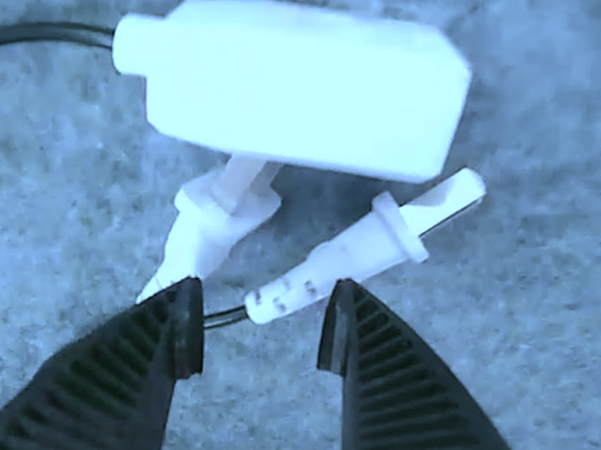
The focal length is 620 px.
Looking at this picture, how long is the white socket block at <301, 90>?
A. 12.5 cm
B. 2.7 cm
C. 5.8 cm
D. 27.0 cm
C. 5.8 cm
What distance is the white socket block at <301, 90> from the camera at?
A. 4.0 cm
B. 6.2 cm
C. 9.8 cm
C. 9.8 cm
